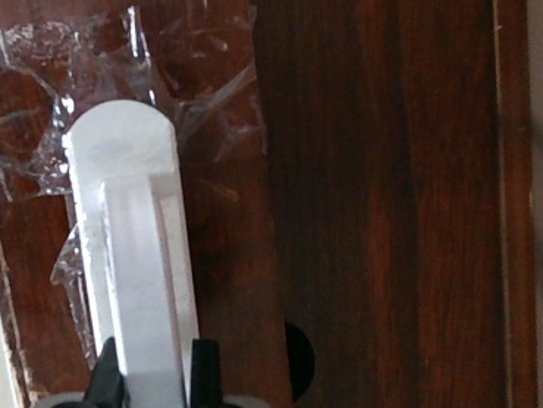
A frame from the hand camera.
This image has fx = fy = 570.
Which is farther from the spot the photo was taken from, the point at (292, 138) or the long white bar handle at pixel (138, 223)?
the point at (292, 138)

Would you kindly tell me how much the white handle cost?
I'm sorry, but I can't tell its price from the photo.

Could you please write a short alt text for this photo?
Gripper at a white handle on wood

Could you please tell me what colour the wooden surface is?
Dark reddish-brown

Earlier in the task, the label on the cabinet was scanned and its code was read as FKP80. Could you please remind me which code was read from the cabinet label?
The code read from the cabinet label was FKP80.

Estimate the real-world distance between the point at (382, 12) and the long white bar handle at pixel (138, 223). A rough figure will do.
0.13 m

